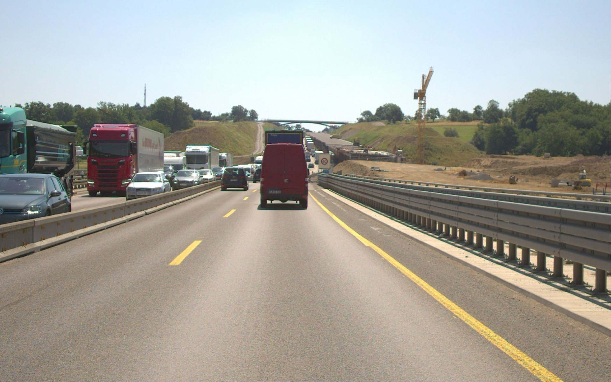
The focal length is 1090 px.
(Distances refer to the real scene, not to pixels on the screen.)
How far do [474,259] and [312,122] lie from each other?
179ft

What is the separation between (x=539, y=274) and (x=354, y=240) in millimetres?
8964

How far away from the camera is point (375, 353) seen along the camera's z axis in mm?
9343

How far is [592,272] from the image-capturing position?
46.5ft

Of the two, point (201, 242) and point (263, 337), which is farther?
point (201, 242)

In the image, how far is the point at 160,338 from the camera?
33.0ft

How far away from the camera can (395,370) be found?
8582 mm

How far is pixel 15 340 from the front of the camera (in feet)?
32.1

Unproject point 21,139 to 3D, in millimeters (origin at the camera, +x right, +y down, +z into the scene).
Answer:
(-9577, -1611, 37023)

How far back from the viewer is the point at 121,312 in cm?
1184

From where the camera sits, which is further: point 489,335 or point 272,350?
point 489,335

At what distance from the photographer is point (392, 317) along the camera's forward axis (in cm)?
1177

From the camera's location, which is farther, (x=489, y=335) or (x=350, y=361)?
(x=489, y=335)

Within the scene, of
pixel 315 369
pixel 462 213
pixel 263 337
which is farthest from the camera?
pixel 462 213

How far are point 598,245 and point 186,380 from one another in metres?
6.46

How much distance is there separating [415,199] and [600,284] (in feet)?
54.3

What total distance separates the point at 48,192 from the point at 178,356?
16.9m

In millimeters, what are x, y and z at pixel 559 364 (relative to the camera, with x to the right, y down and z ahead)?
(2081, 1431, 8846)

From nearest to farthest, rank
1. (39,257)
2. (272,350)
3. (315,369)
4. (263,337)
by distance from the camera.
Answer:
(315,369)
(272,350)
(263,337)
(39,257)

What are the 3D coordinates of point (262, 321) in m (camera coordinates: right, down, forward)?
(-0.42, 1.37, 11.18)

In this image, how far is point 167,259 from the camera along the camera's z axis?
18.7m

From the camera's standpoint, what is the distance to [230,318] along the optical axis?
37.4 ft

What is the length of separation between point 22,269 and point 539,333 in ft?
29.6
